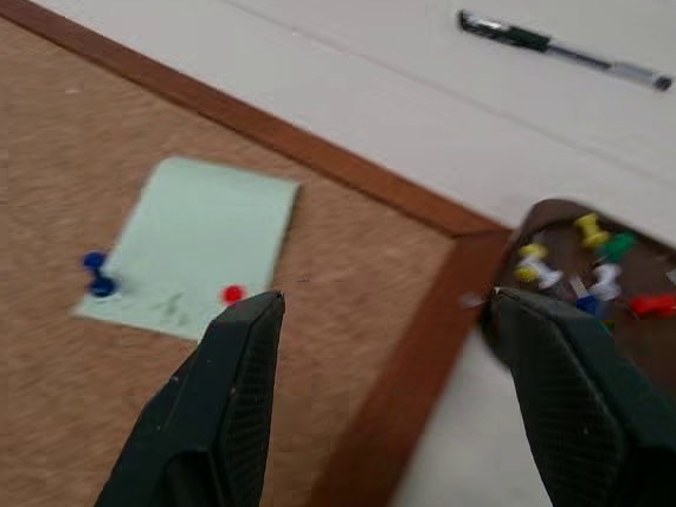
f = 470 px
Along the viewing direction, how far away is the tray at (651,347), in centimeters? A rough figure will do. Roughly 15 centimeters.
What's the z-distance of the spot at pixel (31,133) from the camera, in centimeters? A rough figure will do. Roughly 18 centimeters.
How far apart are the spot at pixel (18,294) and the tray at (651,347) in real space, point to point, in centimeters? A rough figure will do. Roughly 20 centimeters.
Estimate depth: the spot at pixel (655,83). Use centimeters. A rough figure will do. Roughly 30 centimeters.
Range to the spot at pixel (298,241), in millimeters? Roughly 160 millimeters.
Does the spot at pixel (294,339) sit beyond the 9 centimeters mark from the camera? Yes.
